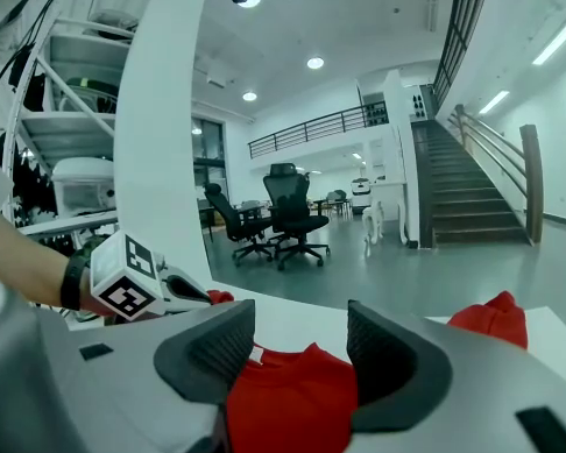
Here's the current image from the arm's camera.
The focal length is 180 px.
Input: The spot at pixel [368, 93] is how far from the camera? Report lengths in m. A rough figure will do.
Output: 5.24 m.
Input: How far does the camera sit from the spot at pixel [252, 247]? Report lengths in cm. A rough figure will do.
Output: 220 cm.
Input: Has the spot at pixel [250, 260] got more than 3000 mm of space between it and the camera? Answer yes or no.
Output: No.
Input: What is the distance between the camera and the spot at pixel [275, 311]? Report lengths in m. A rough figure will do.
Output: 0.34 m.
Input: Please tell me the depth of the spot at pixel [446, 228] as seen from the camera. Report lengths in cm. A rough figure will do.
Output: 156 cm.
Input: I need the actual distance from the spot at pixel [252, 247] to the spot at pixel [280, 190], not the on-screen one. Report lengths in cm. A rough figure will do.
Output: 79 cm.
